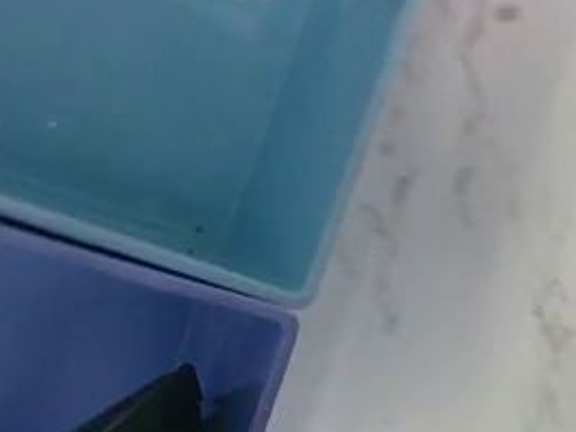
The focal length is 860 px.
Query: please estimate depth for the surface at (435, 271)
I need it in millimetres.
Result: 209 mm
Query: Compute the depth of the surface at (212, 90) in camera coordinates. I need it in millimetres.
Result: 194 mm
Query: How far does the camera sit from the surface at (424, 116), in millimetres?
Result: 208 mm
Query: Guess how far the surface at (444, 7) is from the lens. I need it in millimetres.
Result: 209 mm
